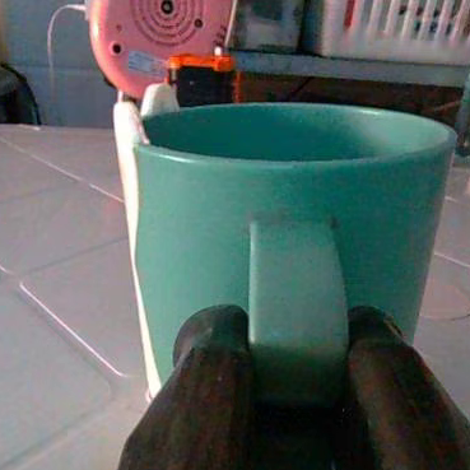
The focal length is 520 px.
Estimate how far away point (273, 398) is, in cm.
7.7
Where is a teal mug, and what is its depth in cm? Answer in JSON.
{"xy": [294, 213], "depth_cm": 9.7}
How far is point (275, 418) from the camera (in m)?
0.080
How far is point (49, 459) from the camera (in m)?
0.150
